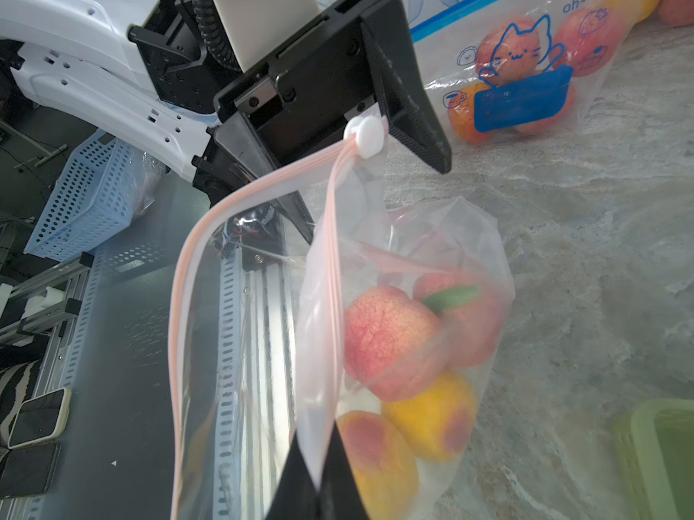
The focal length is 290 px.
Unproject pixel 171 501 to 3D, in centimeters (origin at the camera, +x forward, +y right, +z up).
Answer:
(35.0, -22.3, -28.7)

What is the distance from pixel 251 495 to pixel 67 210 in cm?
80.6

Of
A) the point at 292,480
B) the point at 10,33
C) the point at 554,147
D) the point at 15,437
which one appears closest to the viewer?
the point at 292,480

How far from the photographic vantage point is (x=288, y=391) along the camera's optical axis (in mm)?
364

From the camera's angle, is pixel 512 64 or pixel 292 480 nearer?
pixel 292 480

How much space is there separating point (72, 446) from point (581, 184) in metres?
0.807

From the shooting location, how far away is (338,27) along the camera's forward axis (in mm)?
145

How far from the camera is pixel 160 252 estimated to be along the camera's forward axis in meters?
0.556

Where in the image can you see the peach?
[386, 342]

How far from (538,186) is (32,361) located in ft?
3.676

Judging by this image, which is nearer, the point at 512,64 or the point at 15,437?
the point at 512,64

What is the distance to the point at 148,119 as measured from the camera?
323 mm

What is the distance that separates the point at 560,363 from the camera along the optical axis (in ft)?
0.963

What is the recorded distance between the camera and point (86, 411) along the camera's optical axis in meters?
0.459

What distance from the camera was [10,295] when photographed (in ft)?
2.245

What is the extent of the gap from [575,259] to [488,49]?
0.758ft

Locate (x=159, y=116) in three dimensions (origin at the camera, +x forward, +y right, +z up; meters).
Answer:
(0.327, -0.223, 0.159)

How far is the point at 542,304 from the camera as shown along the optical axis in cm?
31.7
